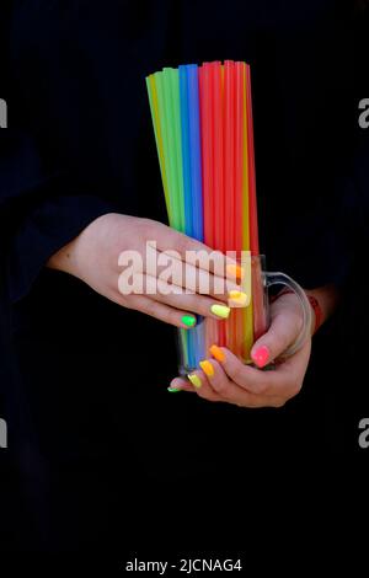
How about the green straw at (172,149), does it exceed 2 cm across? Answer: No
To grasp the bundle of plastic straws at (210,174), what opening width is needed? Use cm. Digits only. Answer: 7.1
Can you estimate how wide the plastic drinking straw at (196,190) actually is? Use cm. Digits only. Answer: 0.8
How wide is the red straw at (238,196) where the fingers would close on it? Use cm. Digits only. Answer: 0.6
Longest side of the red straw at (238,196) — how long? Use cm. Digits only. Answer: 23.3
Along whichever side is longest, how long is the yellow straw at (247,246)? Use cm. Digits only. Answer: 23.6
